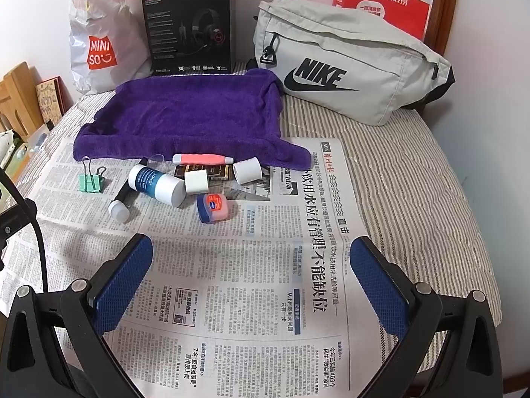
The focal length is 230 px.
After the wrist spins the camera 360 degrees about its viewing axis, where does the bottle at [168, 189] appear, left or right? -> Left
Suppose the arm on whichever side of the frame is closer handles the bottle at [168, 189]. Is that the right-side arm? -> No
